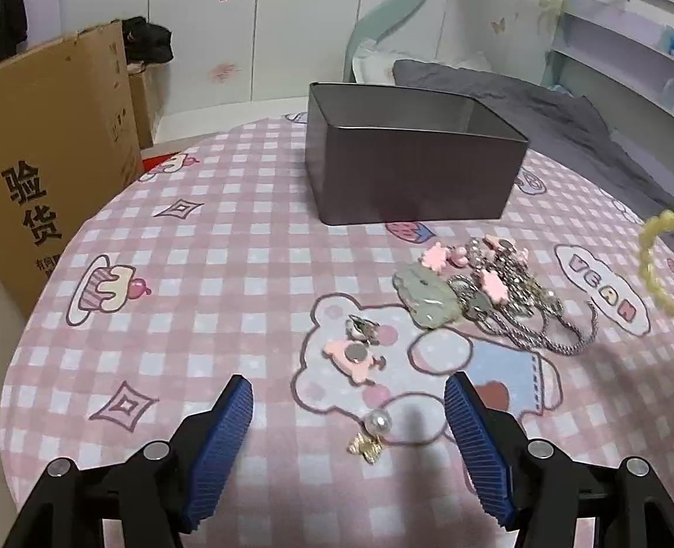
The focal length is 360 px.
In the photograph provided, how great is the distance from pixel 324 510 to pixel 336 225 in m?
0.165

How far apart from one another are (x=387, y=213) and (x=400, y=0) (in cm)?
138.1

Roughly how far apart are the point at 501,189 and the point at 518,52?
175.1 cm

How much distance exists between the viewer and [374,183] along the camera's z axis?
0.696 ft

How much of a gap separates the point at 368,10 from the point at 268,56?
17.07 inches

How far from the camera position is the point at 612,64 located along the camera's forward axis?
3.624 feet

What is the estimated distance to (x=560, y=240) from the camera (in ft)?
0.807

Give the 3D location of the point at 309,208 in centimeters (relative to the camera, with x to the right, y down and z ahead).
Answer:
(-1.8, -4.4, 23.9)

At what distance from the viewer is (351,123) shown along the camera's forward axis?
0.274 m

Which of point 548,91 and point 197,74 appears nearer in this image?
point 197,74

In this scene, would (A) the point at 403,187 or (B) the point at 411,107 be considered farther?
(B) the point at 411,107

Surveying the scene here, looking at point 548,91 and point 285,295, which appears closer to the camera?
point 285,295

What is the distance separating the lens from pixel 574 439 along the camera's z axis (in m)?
0.132

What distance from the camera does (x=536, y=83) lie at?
1.541 metres

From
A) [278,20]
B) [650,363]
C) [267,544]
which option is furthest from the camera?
[278,20]

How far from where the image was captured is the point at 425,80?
1.107m

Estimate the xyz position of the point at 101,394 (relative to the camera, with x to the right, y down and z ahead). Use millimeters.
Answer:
(-108, 53, 132)

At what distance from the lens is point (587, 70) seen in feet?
4.268

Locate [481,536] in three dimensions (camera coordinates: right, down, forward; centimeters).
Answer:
(5.5, 10.0, 10.3)

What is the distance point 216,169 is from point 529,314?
248 mm

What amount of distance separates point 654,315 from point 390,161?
9.14 inches

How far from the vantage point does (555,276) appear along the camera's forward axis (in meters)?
0.214

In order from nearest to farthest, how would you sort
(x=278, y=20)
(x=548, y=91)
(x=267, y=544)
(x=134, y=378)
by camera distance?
(x=267, y=544) → (x=134, y=378) → (x=278, y=20) → (x=548, y=91)
